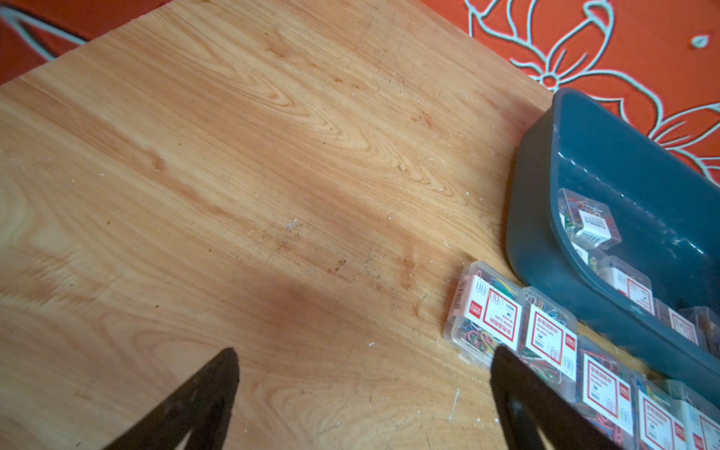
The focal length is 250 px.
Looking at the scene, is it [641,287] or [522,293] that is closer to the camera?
[522,293]

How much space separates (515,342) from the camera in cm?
19.2

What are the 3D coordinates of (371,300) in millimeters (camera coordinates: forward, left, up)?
(197, -5, -60)

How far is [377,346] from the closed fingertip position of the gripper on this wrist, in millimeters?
98

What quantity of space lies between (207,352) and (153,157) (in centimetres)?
14.0

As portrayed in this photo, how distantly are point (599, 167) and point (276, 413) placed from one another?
456 mm

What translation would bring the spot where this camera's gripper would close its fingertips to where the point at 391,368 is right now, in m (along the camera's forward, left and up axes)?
(0.087, -0.019, -0.051)

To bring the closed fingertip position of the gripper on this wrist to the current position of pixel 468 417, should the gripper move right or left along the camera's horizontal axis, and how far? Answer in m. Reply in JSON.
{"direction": "right", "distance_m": 0.076}

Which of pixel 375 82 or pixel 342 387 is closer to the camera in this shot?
pixel 342 387

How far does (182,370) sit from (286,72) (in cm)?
25.7

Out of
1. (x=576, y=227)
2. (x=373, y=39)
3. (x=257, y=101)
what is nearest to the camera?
(x=257, y=101)

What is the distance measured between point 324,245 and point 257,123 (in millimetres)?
123

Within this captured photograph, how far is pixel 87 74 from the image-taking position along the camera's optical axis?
0.200 metres

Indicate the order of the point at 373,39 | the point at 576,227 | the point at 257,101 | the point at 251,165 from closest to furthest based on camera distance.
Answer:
the point at 251,165 < the point at 257,101 < the point at 576,227 < the point at 373,39

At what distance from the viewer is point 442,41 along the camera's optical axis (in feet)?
1.296

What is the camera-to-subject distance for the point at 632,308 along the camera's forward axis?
0.179 meters

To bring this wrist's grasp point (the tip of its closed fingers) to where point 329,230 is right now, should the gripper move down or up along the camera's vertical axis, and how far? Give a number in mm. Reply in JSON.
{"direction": "up", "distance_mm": 41}

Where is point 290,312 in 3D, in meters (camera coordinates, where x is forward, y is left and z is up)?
(0.177, 0.052, -0.062)

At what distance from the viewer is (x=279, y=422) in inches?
5.93

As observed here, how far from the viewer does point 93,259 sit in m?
0.155

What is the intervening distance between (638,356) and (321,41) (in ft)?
1.472

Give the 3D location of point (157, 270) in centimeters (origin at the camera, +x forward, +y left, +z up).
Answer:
(16.3, 13.3, -3.2)

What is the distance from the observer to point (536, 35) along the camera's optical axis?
1.393 feet

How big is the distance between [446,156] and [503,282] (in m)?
0.142

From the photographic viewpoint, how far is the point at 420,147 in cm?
28.4

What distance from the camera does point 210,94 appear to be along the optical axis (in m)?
0.227

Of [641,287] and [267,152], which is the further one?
[641,287]
